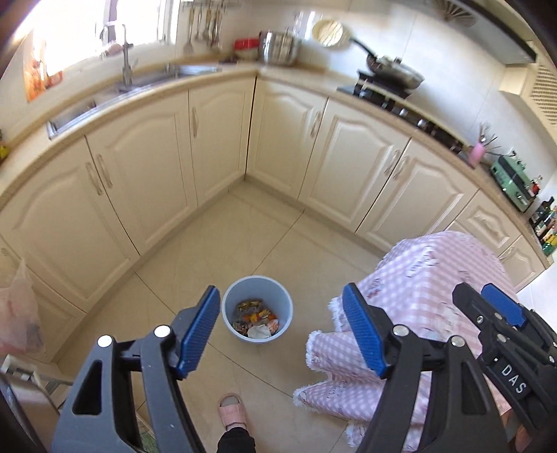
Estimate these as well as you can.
* **the pan @ (393, 70) depth from viewpoint:** 0.70 m
* **distance from the pink slipper @ (232, 411) to the light blue bin @ (257, 308):** 0.47 m
* **depth reading for the pink slipper @ (232, 411):** 0.59 m
* **d(the point at (328, 189), the sink @ (146, 80)):** 1.19 m
* **depth of the light blue bin @ (257, 308):** 0.89 m
* **the sink @ (146, 80) camera distance:** 0.74 m
* **straight-line distance the point at (240, 272) to the pan @ (393, 70):** 1.28 m
* **the point at (193, 252) distance to camera:** 1.07 m
